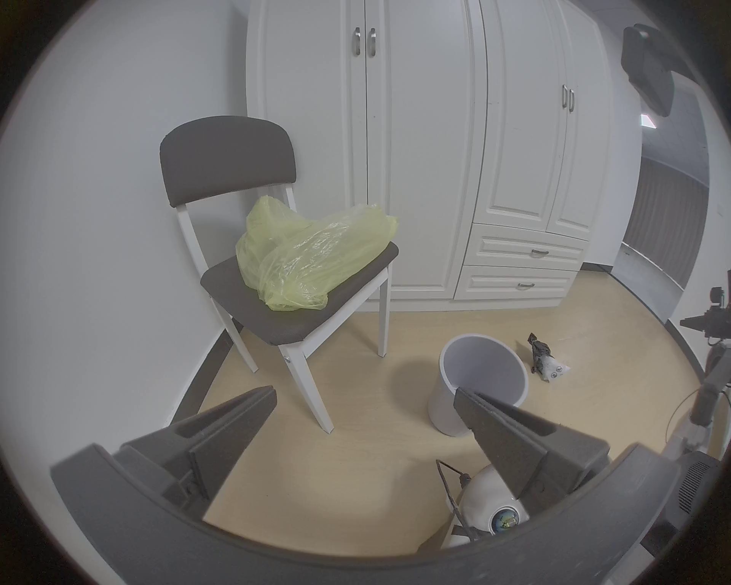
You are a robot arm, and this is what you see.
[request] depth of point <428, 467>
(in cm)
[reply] From the lens, point <428, 467> is about 40.9 centimeters away.
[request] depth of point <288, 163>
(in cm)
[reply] From the lens, point <288, 163> is about 52.0 centimeters away.
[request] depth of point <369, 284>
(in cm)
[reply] From the lens, point <369, 284> is about 44.0 centimeters away.
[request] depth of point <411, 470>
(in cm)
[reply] From the lens, point <411, 470> is about 40.5 centimeters away.
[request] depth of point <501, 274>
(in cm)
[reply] From the lens, point <501, 274> is about 80.0 centimeters away.
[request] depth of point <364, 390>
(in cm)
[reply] From the lens, point <364, 390> is about 61.7 centimeters away.
